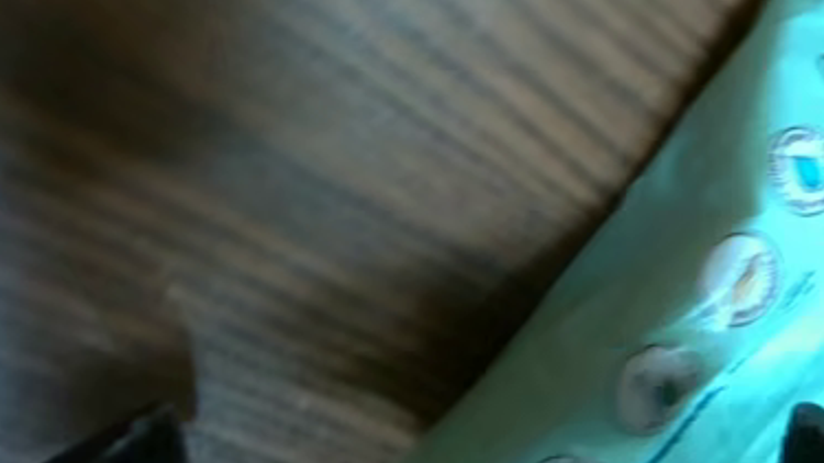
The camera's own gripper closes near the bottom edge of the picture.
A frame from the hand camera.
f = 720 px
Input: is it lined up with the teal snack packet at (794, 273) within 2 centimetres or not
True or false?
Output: False.
